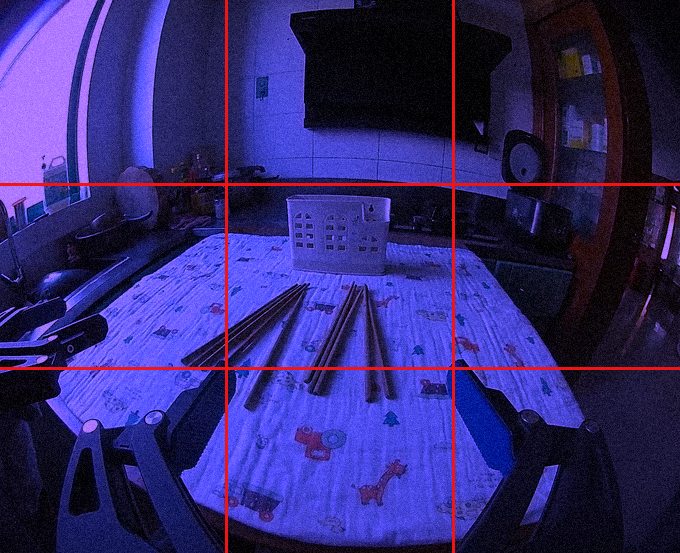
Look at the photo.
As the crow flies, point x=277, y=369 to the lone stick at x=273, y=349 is 3 centimetres.
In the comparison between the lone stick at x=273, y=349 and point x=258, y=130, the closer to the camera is the lone stick at x=273, y=349.
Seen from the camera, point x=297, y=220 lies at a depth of 48 centimetres.
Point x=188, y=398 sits 7 centimetres from the camera.
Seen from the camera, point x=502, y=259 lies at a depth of 79 centimetres.
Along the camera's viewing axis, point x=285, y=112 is 111 centimetres out.
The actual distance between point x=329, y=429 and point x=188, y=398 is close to 18 centimetres.
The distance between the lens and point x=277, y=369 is 29 centimetres.
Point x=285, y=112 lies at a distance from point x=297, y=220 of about 102 centimetres.
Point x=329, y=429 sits 22 centimetres from the camera.
